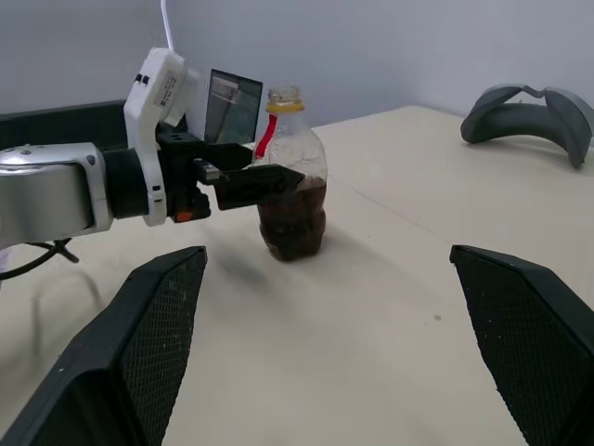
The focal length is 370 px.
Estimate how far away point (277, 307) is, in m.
0.298
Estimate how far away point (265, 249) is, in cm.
36.7
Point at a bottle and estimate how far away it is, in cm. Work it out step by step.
Location: (293, 217)
Endpoints: (283, 88), (299, 257)
Size in pixels = √((299 − 283)² + (257 − 88)²) = 170 px
Real size ≈ 14.7 cm
Distance from the camera = focal length × real size / size in pixels = 370 × 14.7 / 170 = 32.0 cm
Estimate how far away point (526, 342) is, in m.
0.071
